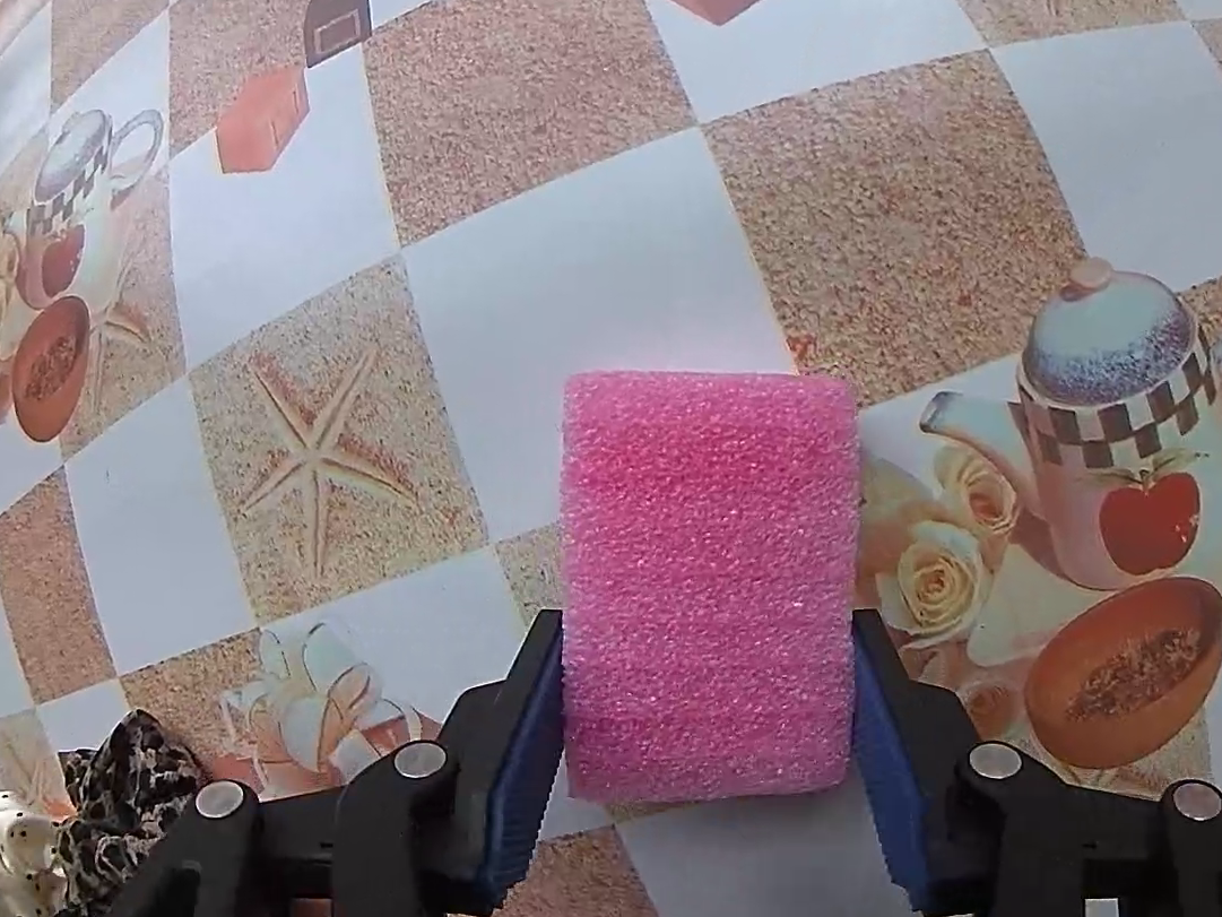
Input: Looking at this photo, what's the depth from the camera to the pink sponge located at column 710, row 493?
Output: It's roughly 0.104 m from the lens.
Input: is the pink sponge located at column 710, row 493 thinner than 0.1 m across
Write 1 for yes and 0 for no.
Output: 1
